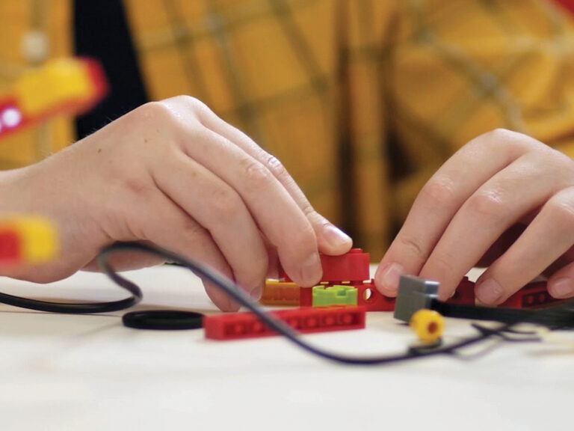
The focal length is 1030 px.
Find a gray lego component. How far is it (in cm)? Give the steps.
Location: (414, 296)
Opposite edges: (394, 316), (437, 281)
Apparent span = sqrt((437 - 394)^2 + (316 - 281)^2) = 55 px
Actual span ≈ 2.3 cm
Distance from the camera = focal length * actual span / apparent span = 1030 * 2.3 / 55 = 43.1 cm
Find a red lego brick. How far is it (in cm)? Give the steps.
Location: (287, 316)
Opposite edges: (205, 328), (363, 316)
Apparent span = sqrt((363 - 205)^2 + (328 - 316)^2) = 158 px
Actual span ≈ 6.1 cm
Distance from the camera = focal length * actual span / apparent span = 1030 * 6.1 / 158 = 39.8 cm
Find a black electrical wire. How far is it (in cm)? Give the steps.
Location: (274, 320)
Opposite edges: (98, 257), (507, 329)
Apparent span = sqrt((507 - 98)^2 + (329 - 257)^2) = 415 px
Actual span ≈ 14.4 cm
Distance from the camera = focal length * actual span / apparent span = 1030 * 14.4 / 415 = 35.7 cm
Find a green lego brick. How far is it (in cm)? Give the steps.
Location: (334, 295)
Opposite edges: (313, 296), (356, 295)
Apparent span = sqrt((356 - 313)^2 + (296 - 295)^2) = 43 px
Actual span ≈ 1.9 cm
Distance from the camera = focal length * actual span / apparent span = 1030 * 1.9 / 43 = 45.5 cm
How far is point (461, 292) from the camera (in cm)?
47.3
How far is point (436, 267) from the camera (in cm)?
45.2
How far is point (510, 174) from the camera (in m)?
0.482
